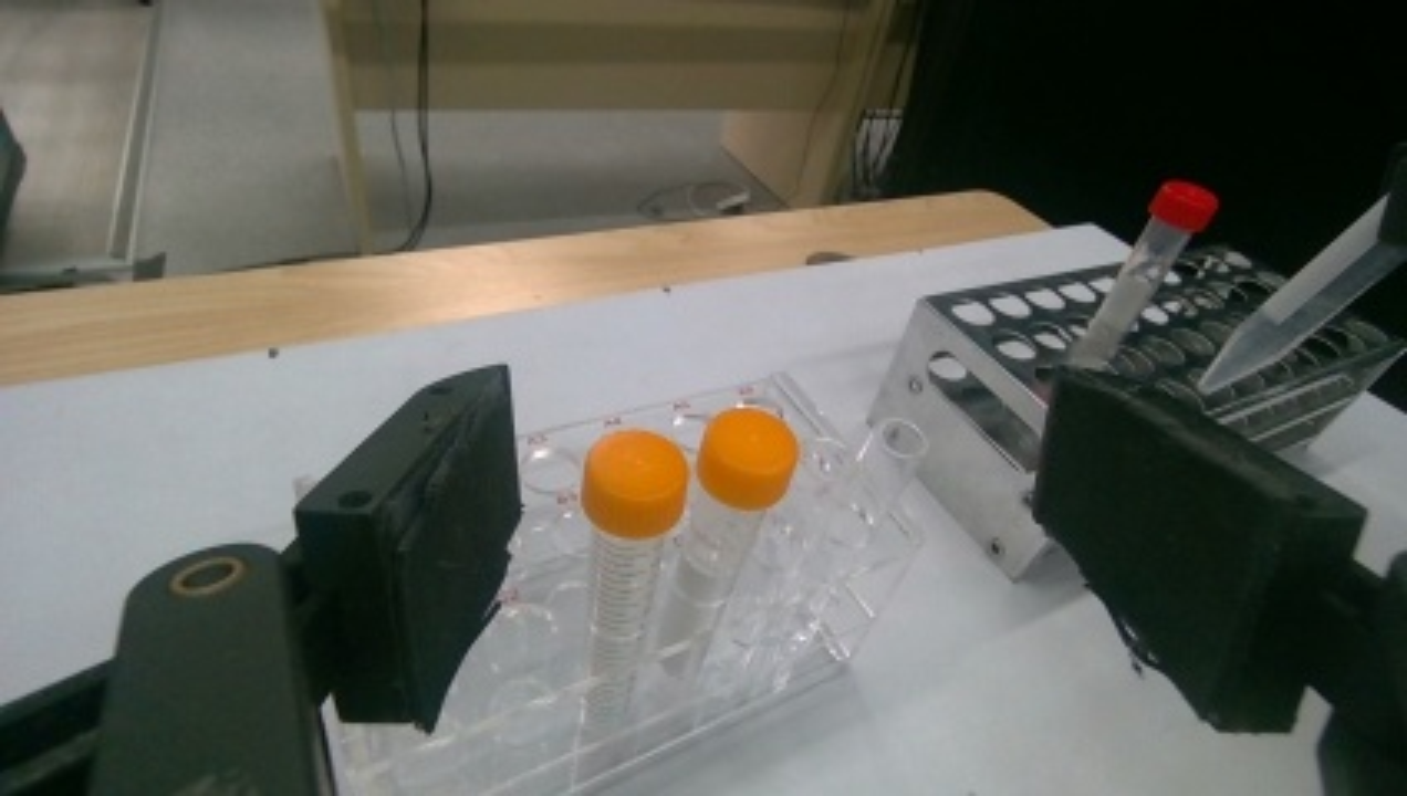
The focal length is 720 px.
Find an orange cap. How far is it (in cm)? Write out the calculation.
Pixel: (638, 469)
Edges: (582, 484), (685, 484)
Span in pixels = 685 - 582 = 103 px
Real span: about 2.0 cm
Distance = focal length * real span / span in pixels = 720 * 2.0 / 103 = 14.0 cm
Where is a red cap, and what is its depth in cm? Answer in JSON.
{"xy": [1186, 203], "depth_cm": 27.7}
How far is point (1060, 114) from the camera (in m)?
1.232
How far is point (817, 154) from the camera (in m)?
1.861
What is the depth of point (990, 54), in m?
1.351
